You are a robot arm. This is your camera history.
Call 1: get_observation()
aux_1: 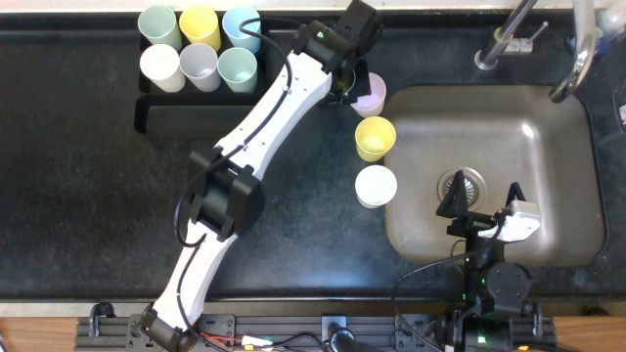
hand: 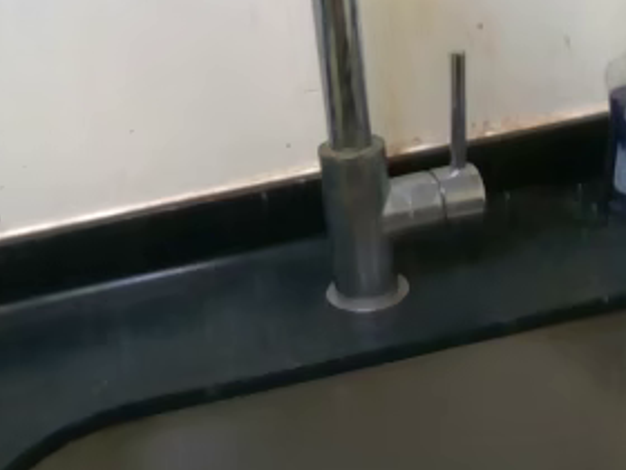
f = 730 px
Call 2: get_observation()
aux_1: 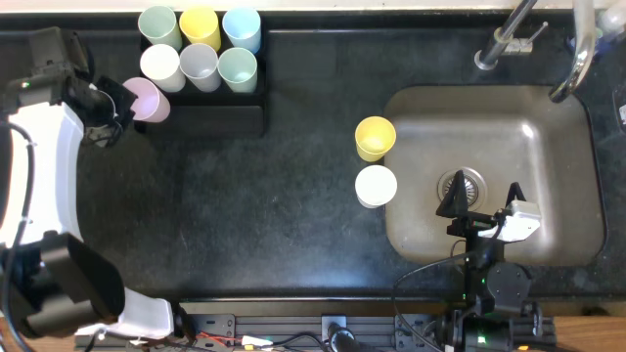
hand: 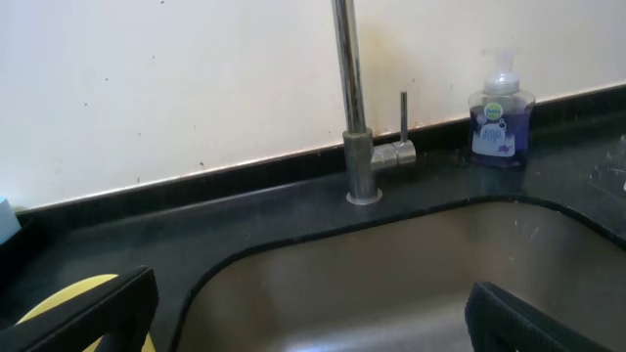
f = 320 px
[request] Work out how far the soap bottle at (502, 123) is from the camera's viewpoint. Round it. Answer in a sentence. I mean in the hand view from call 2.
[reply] In camera coordinates, the soap bottle at (502, 123) has a depth of 44 cm.
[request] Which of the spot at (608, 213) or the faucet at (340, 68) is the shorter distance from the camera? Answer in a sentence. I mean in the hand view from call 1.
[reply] For the spot at (608, 213) versus the faucet at (340, 68), closer to the camera is the faucet at (340, 68).
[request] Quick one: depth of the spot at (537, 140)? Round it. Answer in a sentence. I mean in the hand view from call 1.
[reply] The camera is separated from the spot at (537, 140) by 53 cm.
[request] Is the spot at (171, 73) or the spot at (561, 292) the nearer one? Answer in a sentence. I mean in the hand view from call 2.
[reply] Of the spot at (171, 73) and the spot at (561, 292), the lower depth value goes to the spot at (561, 292).
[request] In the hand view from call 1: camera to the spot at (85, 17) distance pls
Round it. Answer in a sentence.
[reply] From the lens, the spot at (85, 17) is about 44 cm away.
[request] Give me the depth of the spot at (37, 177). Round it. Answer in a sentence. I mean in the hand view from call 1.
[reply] The distance from the camera to the spot at (37, 177) is 47 cm.
